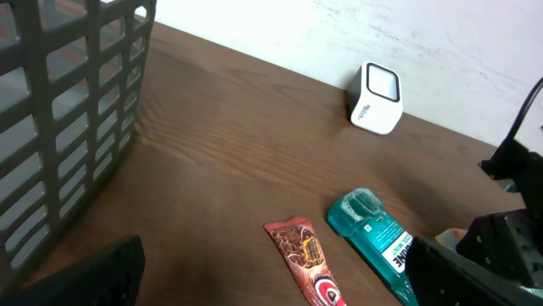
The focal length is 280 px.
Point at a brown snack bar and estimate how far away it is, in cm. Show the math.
Location: (291, 233)
Edges: (292, 272), (322, 254)
Apparent span = √((322 − 292)² + (272 − 254)²) = 35 px
Actual span ≈ 3.4 cm
Depth = focal length × actual span / apparent span = 280 × 3.4 / 35 = 27.2 cm
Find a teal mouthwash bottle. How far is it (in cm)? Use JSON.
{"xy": [361, 221], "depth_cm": 30.4}
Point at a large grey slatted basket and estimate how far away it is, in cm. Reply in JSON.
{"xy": [74, 42], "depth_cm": 12.3}
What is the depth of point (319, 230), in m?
0.314
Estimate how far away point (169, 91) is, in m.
0.398
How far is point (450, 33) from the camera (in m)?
0.549
